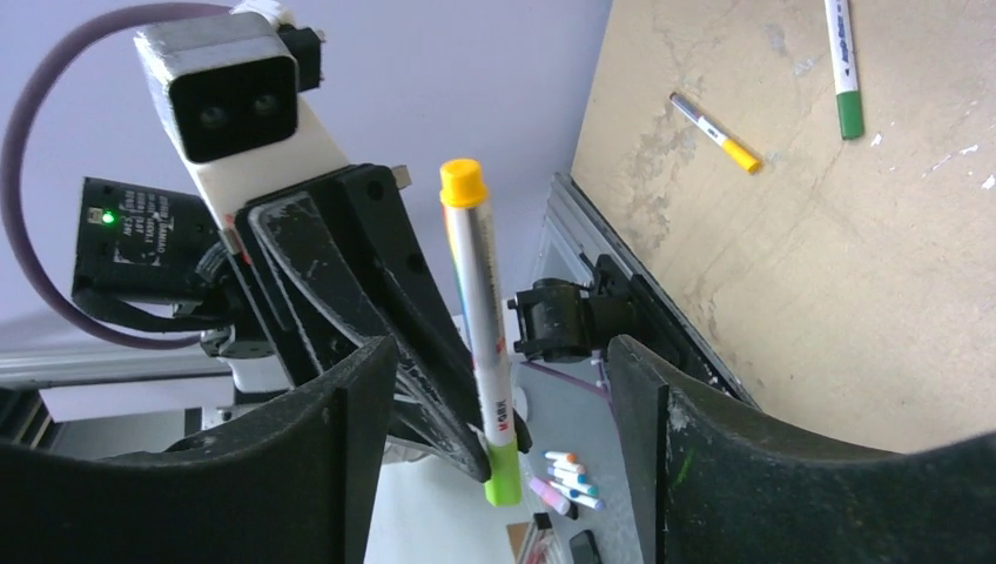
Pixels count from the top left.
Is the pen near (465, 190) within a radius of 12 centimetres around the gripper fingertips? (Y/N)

Y

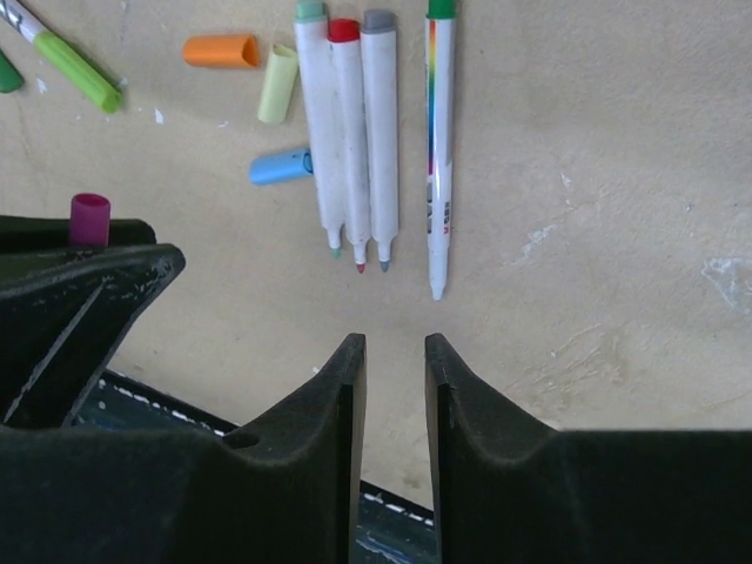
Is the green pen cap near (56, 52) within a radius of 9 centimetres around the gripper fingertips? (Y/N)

N

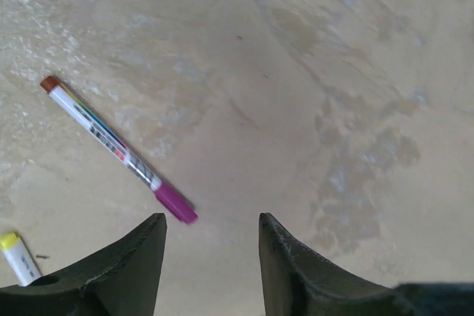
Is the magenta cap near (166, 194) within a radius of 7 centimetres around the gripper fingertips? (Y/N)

N

